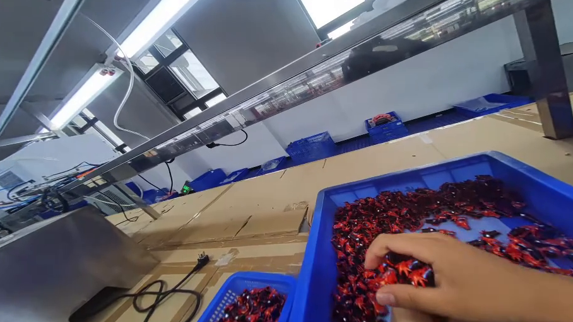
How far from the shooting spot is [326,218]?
0.51 m

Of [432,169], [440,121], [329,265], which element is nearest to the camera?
[329,265]

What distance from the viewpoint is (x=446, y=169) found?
1.489 feet

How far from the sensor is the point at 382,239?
21.9 cm

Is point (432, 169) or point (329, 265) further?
point (432, 169)

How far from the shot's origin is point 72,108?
1.22 metres

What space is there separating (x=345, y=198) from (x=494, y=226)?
306mm

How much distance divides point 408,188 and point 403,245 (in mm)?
371

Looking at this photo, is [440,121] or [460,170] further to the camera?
[440,121]

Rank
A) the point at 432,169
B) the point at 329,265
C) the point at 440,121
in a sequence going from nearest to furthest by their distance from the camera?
the point at 329,265, the point at 432,169, the point at 440,121

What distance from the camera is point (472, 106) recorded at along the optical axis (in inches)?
104.92

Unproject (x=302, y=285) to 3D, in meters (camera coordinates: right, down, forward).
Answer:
(0.026, 0.266, 0.341)

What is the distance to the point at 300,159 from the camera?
301.1 centimetres

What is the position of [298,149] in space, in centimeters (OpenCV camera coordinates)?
(20.4, -25.2, 313.9)

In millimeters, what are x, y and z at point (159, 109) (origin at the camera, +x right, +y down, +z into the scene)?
(-2621, -1409, 4004)

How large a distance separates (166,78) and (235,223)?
3.67m

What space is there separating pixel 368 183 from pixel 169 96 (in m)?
4.30

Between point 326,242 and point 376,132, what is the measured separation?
235.2cm

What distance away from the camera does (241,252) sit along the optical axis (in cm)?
68.5

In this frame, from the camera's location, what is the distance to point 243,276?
1.533ft

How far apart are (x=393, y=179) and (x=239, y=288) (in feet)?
1.61

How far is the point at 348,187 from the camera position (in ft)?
1.85
